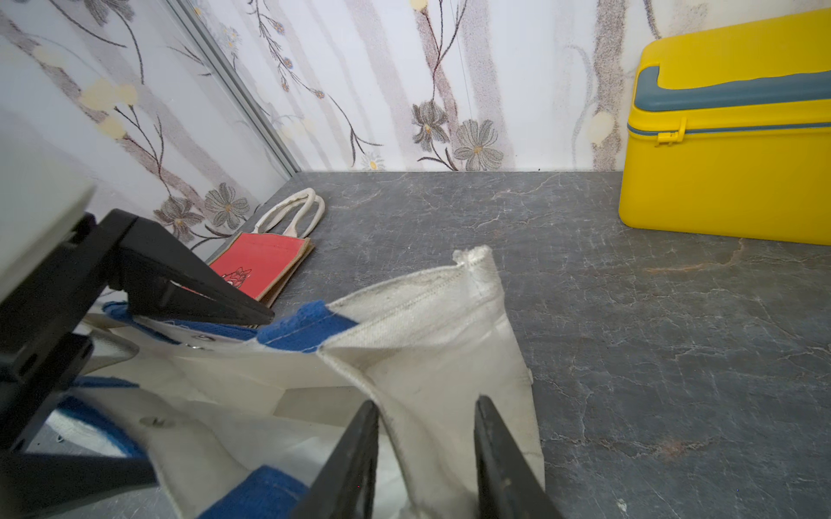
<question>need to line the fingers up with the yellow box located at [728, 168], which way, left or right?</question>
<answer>Right.</answer>
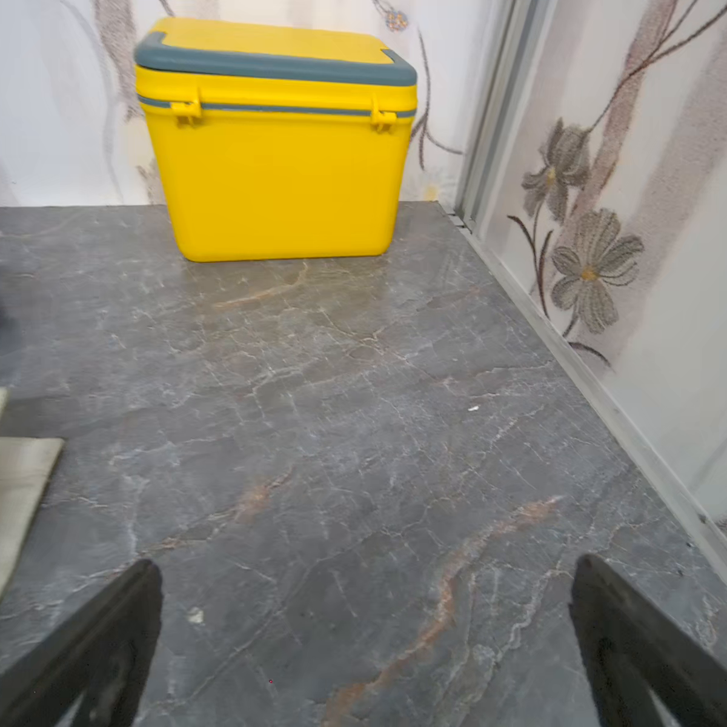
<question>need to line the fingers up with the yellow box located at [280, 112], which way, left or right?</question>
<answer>Left.</answer>
